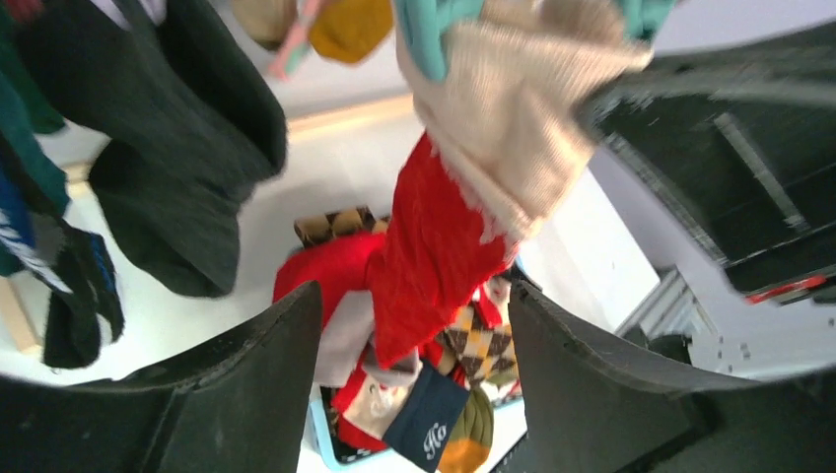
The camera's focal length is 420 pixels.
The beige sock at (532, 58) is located 82 millimeters from the end effector's fingertips.
